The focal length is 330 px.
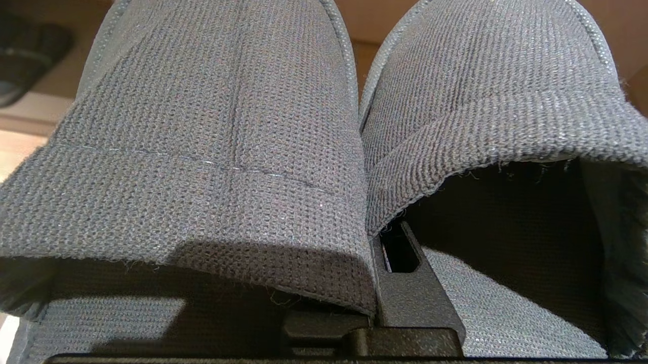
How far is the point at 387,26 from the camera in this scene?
91.4cm
